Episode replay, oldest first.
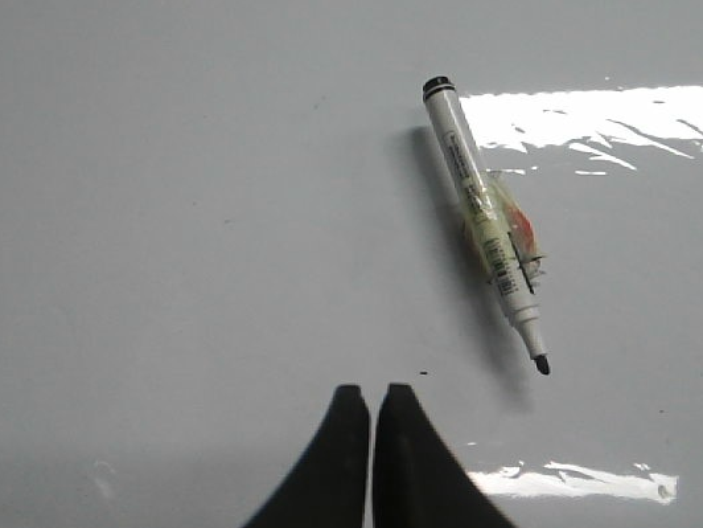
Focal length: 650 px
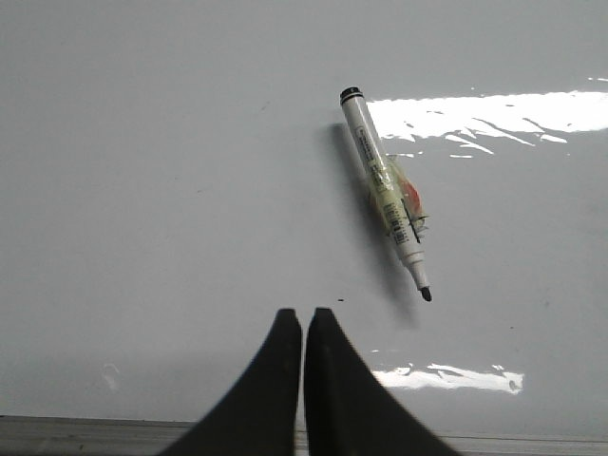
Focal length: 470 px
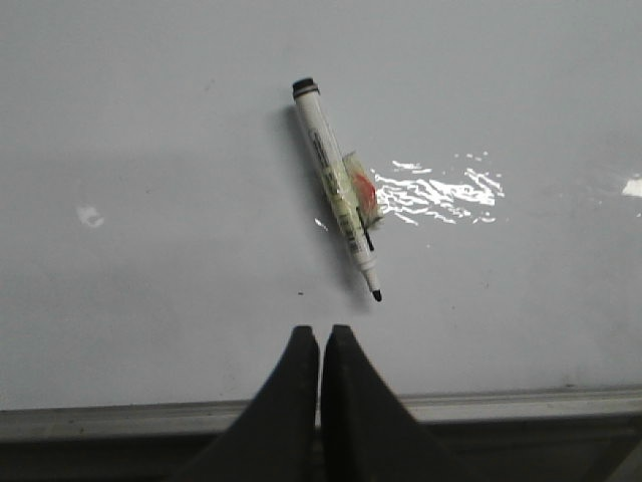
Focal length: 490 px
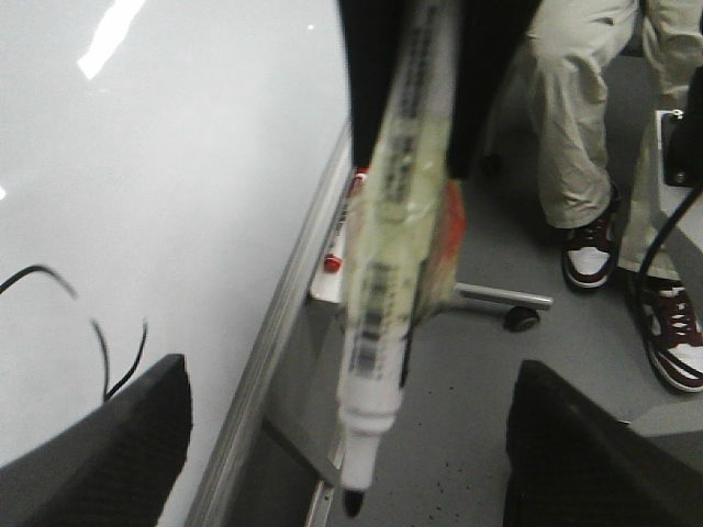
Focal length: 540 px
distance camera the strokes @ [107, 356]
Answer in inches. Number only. 9.8
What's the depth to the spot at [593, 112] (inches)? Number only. 40.3
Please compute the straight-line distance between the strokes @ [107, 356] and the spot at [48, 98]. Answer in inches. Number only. 4.7
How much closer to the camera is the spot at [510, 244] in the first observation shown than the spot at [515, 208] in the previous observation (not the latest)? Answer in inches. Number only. 1.7
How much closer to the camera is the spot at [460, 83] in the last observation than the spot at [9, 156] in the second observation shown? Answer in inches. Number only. 7.7
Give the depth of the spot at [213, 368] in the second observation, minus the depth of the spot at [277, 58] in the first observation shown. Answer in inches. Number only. -2.4
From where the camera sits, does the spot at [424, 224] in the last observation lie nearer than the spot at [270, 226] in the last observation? yes
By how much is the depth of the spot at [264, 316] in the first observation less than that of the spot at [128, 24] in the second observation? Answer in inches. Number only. 2.1
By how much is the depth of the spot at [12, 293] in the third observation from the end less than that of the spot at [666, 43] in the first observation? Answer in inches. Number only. 1.7
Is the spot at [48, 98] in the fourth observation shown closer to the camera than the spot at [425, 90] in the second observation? yes
